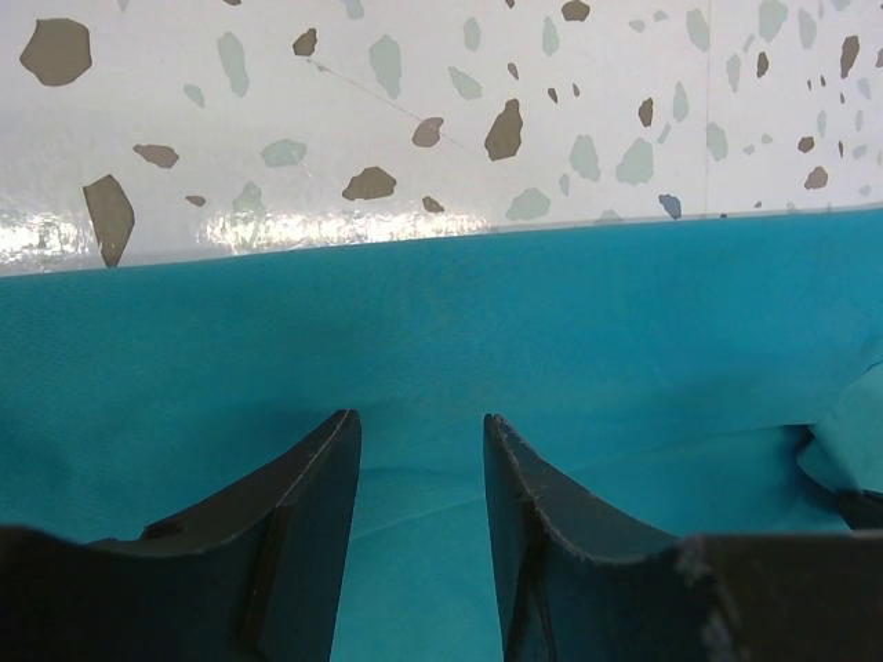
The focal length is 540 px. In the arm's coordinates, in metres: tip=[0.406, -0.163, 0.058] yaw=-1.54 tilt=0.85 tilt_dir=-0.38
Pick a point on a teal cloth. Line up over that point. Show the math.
Teal cloth: at (654, 355)
Where the gripper would land: (374, 397)
Offset right in the image ~ 0.132 m
Offset up in the image ~ 0.009 m
Image right, in the arm's axes = (cos(yaw), sin(yaw)) = (cos(-1.54), sin(-1.54)) = (0.031, -1.000)
Image up, in the arm's axes = (-sin(yaw), cos(yaw)) = (1.000, 0.031)
Move = offset right * image right + offset up * image up = 0.132 * (0.031, -1.000) + 0.009 * (1.000, 0.031) = (0.013, -0.132) m
New position = tip + move = (0.406, -0.163) + (0.013, -0.132) = (0.419, -0.295) m
Distance to move = sqrt(0.013**2 + (-0.132)**2) = 0.133 m
Already lined up (within 0.02 m)? 0.133 >= 0.02, so no
